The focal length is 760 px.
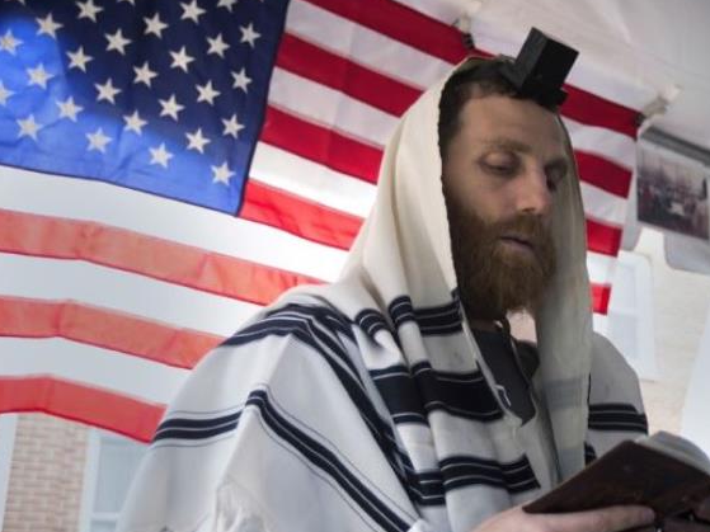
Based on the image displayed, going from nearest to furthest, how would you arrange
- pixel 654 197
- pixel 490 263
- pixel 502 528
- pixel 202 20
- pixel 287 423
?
pixel 502 528, pixel 287 423, pixel 490 263, pixel 202 20, pixel 654 197

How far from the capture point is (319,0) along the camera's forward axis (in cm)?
232

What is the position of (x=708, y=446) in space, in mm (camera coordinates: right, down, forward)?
(1400, 715, 2967)

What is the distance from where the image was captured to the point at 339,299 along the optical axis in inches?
56.4

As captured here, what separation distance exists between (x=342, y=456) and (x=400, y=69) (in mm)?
1555

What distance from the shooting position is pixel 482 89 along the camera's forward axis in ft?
6.17

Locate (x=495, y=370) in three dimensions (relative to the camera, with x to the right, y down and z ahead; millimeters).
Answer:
(303, 224, 1629)

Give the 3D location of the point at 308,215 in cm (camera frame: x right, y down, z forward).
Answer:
(-14, -15, 228)

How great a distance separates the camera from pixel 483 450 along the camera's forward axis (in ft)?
4.32

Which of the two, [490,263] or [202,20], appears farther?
[202,20]

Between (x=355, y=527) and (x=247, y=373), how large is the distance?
12.9 inches

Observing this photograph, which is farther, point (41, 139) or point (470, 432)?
point (41, 139)

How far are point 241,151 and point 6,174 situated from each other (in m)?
0.60

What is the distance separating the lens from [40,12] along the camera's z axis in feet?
6.46

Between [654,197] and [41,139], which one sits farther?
[654,197]

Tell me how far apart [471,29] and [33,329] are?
1679 millimetres

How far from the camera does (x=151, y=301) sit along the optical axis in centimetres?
202

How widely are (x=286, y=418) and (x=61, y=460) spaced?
1829mm

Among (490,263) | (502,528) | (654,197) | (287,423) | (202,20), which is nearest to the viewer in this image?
(502,528)

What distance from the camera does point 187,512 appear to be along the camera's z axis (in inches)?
46.9

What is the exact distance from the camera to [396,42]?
245 centimetres

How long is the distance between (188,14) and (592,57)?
146cm

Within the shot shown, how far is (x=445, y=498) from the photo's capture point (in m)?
1.21
